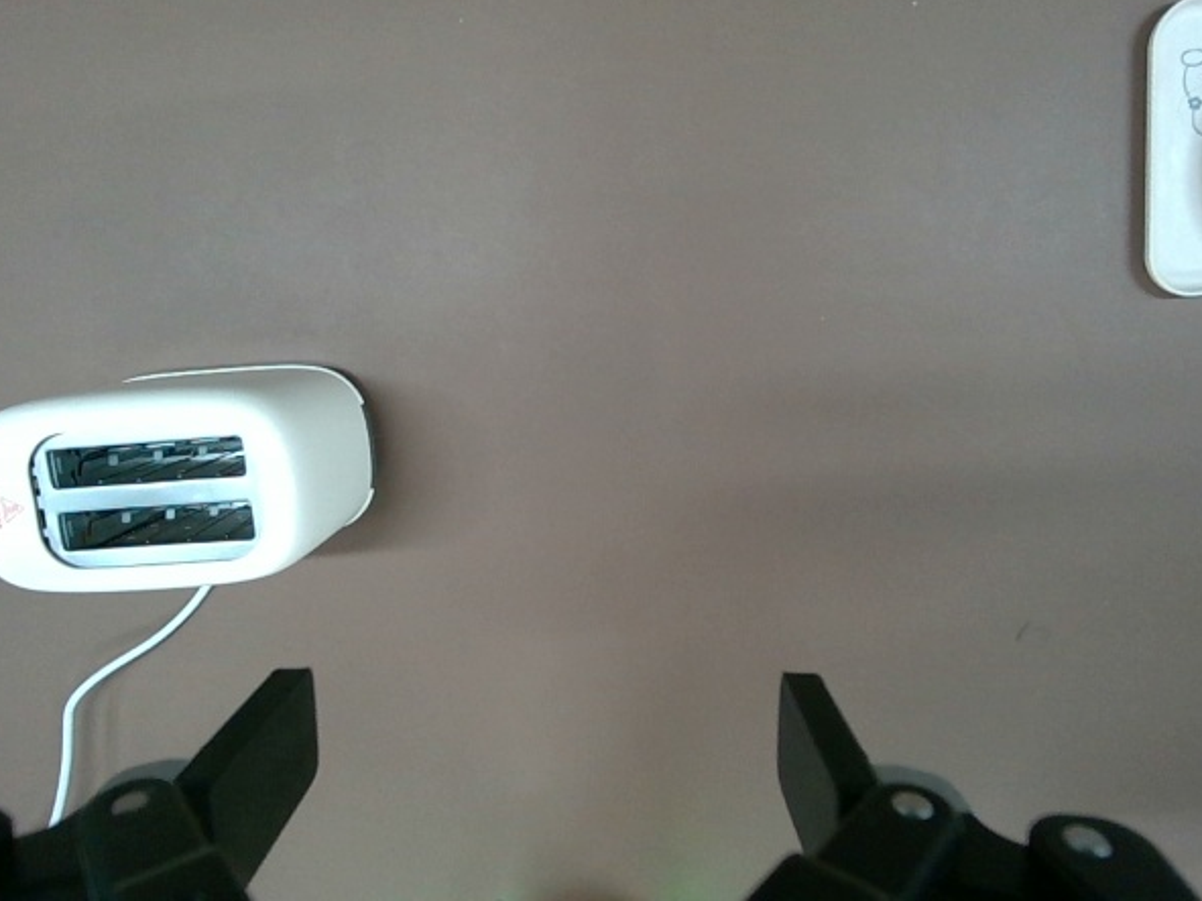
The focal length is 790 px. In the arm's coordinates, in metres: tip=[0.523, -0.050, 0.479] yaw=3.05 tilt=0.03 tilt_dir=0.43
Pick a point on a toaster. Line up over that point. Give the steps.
Toaster: at (175, 495)
Where the gripper would land: (602, 436)
Error right in the image ≈ -0.277 m
Error up in the image ≈ -0.019 m
Image right, in the arm's axes = (cos(yaw), sin(yaw)) = (cos(3.05), sin(3.05)) = (-0.996, 0.091)
Image up, in the arm's axes = (-sin(yaw), cos(yaw)) = (-0.091, -0.996)
Move = error right * image right + error up * image up = -0.277 * (-0.996, 0.091) + (-0.019) * (-0.091, -0.996) = (0.278, -0.006) m
Goal = tip + move = (0.523, -0.050) + (0.278, -0.006) = (0.801, -0.056) m
Length of the move = sqrt(0.278^2 + (-0.006)^2) = 0.278 m
Already lined up (within 0.02 m)? 0.278 >= 0.02, so no
